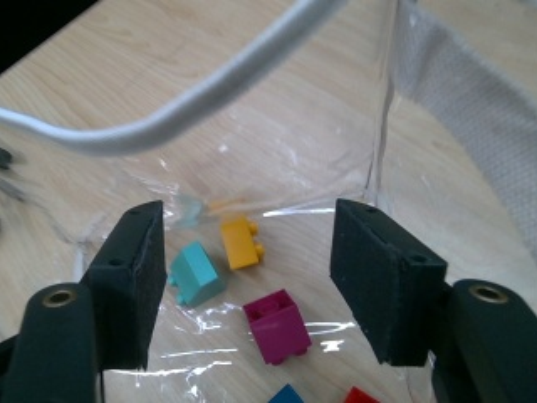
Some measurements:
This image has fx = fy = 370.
In reality, the yellow brick located at (240,244) is 22 millimeters wide.
From the teal brick located at (198,272) to the magenta brick located at (277,326) it is 61 millimeters.
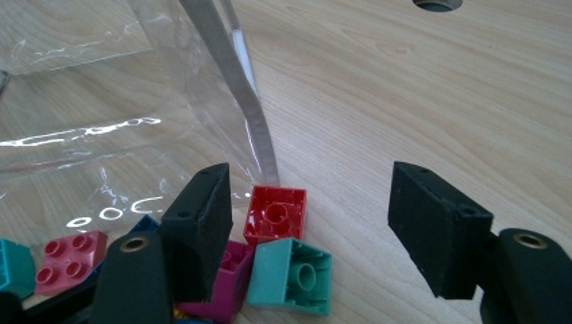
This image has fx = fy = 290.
In reality, the red brick located at (274,215) is 32 millimeters wide.
From the teal brick located at (290,277) to the red brick located at (274,215) it is 37 millimeters.
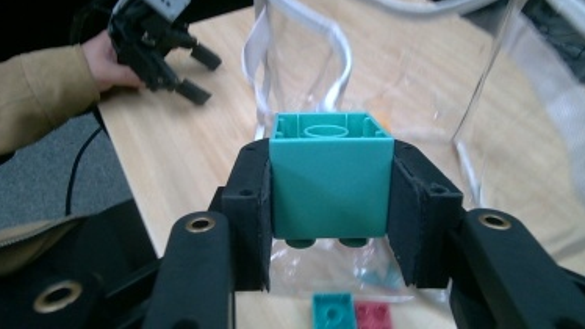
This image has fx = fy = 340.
In reality, the block located at (329,180) is 30 millimeters wide.
